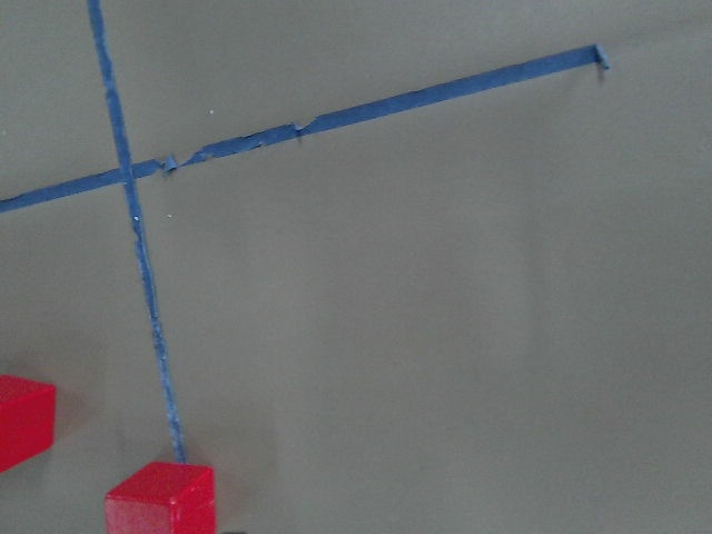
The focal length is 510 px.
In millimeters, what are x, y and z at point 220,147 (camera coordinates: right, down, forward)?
(-92, -79, 345)

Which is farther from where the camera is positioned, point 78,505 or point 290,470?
point 78,505

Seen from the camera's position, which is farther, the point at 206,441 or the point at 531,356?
the point at 206,441

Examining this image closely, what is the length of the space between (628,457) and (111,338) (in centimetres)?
34.9

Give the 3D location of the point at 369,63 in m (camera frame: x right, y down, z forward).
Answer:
(0.008, -0.126, 0.321)

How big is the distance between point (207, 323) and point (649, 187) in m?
0.289

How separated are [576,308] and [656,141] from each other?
0.104 m

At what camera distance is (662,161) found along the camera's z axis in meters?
0.289

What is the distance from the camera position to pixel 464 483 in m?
0.324

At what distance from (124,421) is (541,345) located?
29.4 cm

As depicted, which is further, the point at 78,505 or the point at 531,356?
the point at 78,505

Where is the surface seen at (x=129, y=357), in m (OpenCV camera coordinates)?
(-0.163, 0.066, 0.369)

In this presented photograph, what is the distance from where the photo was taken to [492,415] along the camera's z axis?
318 mm

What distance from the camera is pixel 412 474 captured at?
0.331m

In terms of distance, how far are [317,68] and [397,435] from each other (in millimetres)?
241

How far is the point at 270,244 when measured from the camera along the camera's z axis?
0.342 m

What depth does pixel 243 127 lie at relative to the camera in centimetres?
34.1

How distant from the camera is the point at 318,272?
13.22 inches

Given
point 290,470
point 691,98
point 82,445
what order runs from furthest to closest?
point 82,445 > point 290,470 > point 691,98

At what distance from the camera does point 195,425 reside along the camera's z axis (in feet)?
1.184

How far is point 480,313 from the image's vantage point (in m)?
0.316

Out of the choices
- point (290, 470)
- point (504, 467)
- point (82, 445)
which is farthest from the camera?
point (82, 445)
